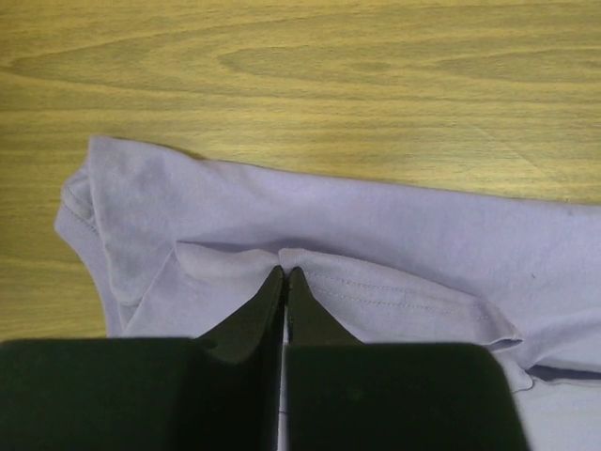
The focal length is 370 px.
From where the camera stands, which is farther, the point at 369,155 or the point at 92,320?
the point at 92,320

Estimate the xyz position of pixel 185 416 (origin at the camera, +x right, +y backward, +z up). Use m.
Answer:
(-0.012, -0.037, -0.019)

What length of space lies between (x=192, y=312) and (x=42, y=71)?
15.7 cm

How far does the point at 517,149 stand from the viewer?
19.2 centimetres

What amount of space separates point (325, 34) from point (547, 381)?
22.6cm

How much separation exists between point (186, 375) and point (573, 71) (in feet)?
0.756

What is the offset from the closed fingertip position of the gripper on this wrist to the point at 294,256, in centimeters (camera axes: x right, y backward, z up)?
(0.2, -4.1, 0.5)

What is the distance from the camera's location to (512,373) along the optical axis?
0.662 feet

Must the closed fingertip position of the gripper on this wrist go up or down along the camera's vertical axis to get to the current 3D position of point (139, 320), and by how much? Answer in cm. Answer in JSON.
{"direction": "down", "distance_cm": 3.3}

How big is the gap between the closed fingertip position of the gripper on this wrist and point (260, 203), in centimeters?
5.8

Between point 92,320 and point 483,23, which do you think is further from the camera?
point 92,320

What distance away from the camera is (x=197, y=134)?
0.201 metres

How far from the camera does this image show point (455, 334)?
0.200 metres

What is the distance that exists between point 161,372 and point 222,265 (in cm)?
16.5

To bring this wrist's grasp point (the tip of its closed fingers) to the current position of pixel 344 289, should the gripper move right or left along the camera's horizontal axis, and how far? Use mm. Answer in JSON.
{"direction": "right", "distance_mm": 28}

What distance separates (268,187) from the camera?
0.638 feet

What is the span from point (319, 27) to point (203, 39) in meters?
0.062

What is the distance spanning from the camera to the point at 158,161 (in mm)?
191

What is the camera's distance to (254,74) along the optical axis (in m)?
0.195

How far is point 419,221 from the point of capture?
19.6 cm

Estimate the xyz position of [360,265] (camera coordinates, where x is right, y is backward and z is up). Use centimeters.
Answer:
(3.0, -19.4, -1.9)

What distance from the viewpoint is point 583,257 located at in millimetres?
190

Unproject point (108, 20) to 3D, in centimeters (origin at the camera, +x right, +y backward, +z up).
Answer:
(-10.4, -19.5, 11.3)

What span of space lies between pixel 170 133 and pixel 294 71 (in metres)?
0.075
